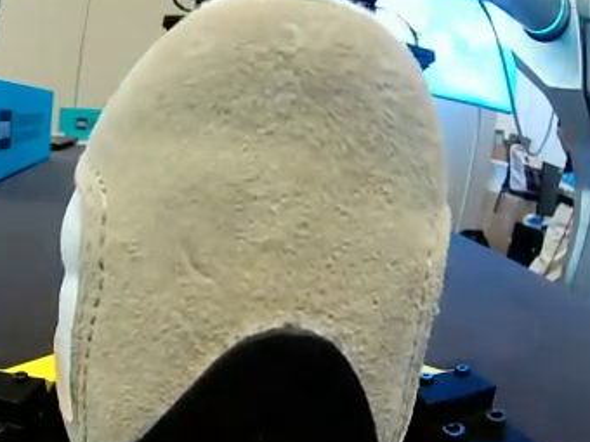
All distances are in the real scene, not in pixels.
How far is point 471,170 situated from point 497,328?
2626 mm

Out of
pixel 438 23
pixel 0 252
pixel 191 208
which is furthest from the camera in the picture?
pixel 438 23

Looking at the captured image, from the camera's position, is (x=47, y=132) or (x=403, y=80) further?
(x=47, y=132)

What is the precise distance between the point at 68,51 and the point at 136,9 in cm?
54.0

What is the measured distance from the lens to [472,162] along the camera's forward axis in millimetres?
2500

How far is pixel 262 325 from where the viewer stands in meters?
0.052

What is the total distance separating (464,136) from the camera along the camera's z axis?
8.083ft

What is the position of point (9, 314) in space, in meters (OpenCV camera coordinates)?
(-0.140, 0.049, 0.139)

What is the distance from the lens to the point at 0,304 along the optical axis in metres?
0.143

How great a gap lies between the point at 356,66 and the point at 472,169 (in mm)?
2876

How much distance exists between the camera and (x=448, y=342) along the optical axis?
20.3 cm

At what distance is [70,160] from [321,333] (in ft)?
2.365

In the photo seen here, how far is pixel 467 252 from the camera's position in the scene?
1.366 ft

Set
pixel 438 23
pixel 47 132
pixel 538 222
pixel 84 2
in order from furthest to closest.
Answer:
pixel 538 222
pixel 84 2
pixel 438 23
pixel 47 132

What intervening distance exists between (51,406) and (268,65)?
82mm

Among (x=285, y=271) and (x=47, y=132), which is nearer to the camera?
(x=285, y=271)

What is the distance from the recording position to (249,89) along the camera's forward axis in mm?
51

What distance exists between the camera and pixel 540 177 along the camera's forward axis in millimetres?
2435

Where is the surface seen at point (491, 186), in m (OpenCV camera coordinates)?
(1.651, -0.270, 2.728)

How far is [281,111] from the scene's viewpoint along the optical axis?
52mm

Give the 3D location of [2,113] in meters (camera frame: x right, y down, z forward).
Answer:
(-0.375, -0.143, 0.352)

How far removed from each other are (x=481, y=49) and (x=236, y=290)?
208.1cm

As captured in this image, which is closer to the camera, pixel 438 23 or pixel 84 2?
pixel 438 23
